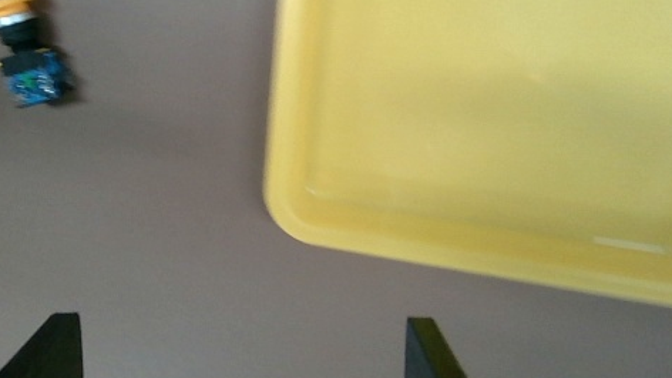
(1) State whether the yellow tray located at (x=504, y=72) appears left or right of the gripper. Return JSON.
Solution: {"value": "right"}
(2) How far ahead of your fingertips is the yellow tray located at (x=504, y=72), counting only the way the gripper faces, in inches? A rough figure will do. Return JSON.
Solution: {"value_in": 8}
